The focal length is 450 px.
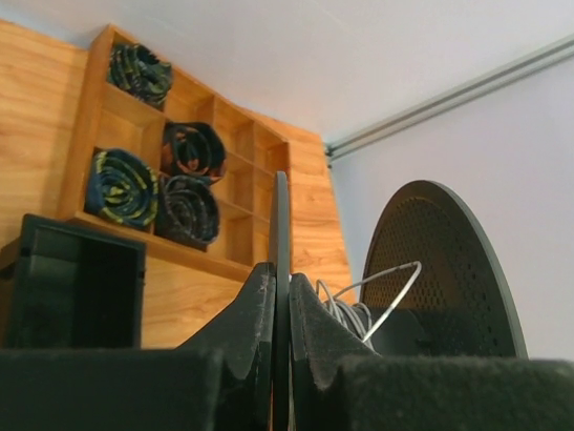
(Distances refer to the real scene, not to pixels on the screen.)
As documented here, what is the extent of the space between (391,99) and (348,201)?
0.830 feet

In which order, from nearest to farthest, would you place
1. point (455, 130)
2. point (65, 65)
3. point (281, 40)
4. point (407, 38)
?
point (65, 65), point (281, 40), point (407, 38), point (455, 130)

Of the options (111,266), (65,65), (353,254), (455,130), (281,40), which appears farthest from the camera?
(353,254)

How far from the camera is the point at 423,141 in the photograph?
0.938m

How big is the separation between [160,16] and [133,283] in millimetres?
332

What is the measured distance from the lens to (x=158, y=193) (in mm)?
519

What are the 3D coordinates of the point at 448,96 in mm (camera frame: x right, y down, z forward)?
(317, -234, 891)

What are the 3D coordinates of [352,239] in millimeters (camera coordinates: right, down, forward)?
(147, 53, 1025)

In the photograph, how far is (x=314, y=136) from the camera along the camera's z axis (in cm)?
97.4

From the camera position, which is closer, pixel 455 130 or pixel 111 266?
pixel 111 266

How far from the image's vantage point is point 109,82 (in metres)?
0.542

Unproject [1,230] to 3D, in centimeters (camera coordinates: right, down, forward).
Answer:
(-27.6, 1.5, 43.3)

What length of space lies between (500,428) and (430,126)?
3.156ft

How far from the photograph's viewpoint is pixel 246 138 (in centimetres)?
73.6

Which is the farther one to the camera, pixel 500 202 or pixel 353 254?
pixel 353 254

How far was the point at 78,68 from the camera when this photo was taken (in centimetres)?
55.7

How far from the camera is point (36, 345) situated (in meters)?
0.425

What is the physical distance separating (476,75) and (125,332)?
0.766m

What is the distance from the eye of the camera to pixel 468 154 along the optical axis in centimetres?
87.8

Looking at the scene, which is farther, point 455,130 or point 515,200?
point 455,130

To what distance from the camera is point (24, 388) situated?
0.032 metres

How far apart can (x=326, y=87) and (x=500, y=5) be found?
0.291 m

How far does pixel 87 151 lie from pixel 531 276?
2.406 ft
